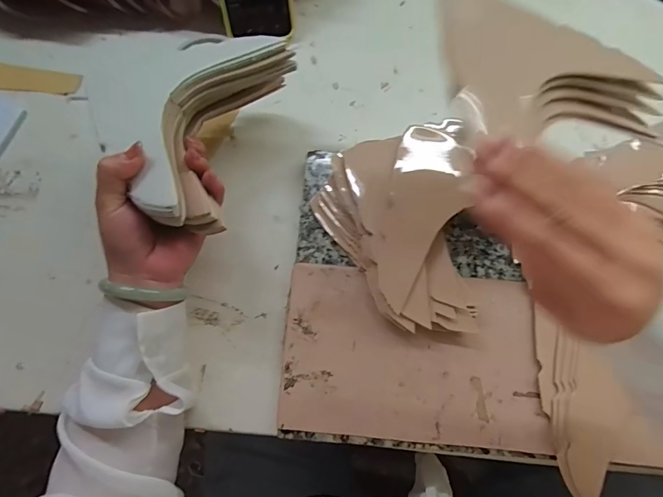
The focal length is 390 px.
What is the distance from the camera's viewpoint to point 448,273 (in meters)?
0.353

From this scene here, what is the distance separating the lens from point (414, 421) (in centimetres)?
33.8

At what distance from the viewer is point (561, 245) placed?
18.6 cm

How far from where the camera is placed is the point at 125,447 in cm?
30.8

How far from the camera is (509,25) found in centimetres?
26.7

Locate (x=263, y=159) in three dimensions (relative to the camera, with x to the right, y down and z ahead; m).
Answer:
(-0.075, -0.098, 0.436)

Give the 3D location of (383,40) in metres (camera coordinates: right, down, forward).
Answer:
(0.064, -0.257, 0.486)

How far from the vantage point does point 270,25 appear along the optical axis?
464 mm

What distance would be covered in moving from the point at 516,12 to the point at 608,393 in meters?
0.305

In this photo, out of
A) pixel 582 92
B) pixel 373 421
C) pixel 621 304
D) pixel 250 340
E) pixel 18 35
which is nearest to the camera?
pixel 621 304

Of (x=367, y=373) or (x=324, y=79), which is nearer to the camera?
(x=367, y=373)

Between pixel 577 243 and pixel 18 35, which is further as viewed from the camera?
pixel 18 35

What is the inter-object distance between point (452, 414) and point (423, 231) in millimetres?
161

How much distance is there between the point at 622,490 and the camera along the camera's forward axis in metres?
0.401

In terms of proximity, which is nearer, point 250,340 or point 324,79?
point 250,340

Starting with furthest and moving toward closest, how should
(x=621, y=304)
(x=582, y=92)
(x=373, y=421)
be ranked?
(x=373, y=421) > (x=582, y=92) > (x=621, y=304)

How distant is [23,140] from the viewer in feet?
1.383

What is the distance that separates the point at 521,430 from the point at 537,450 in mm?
19

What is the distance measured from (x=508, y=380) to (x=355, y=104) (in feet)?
1.096

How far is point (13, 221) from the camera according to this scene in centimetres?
43.0

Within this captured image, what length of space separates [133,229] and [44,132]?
8.89 inches

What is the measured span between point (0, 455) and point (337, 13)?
1.499 m

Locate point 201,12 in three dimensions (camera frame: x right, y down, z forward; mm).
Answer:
(-160, -292, 488)
